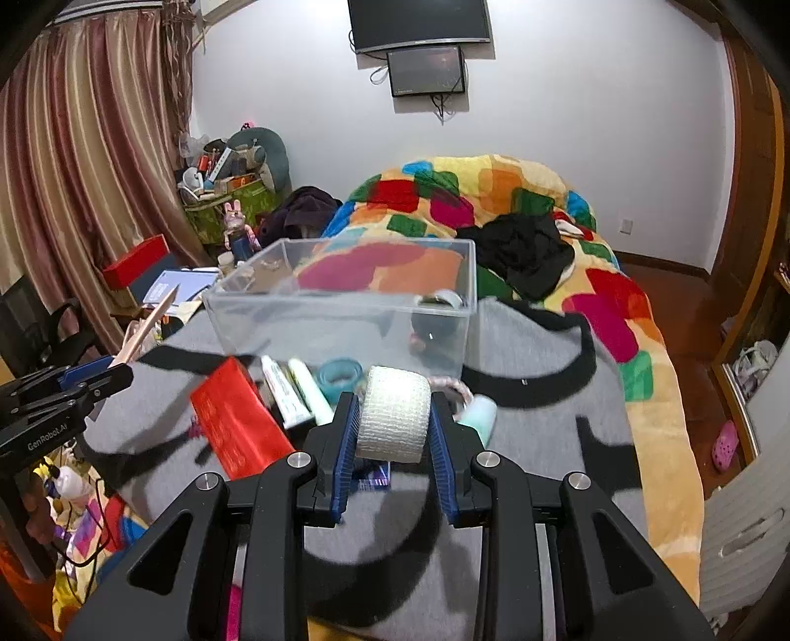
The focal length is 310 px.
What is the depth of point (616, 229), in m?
1.466
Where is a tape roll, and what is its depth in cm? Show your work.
Position in the image: (335, 377)
Endpoints: (320, 391), (357, 362)
Size in pixels = sqrt((357 - 320)**2 + (391 - 362)**2) = 47 px
True size ~ 3.9 cm
Depth = focal length * true size / size in pixels = 310 * 3.9 / 47 = 25.7 cm
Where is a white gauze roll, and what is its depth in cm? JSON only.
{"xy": [396, 408], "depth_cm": 10.5}
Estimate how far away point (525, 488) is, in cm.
6.1
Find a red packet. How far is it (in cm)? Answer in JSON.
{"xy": [245, 437], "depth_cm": 19.0}
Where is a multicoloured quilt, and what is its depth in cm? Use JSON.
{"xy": [437, 196], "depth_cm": 83.4}
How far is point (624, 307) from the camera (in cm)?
48.7
